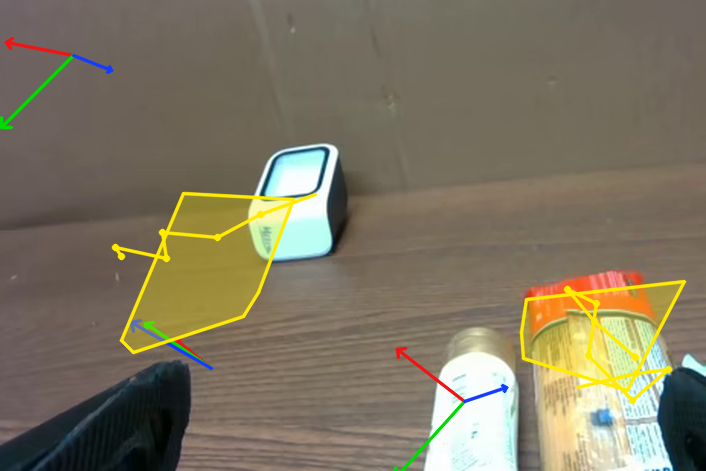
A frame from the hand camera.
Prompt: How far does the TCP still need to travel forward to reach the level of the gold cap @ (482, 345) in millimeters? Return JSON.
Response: {"estimate_mm": 167}

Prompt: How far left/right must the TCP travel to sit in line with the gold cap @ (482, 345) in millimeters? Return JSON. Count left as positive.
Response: {"left_mm": -33}

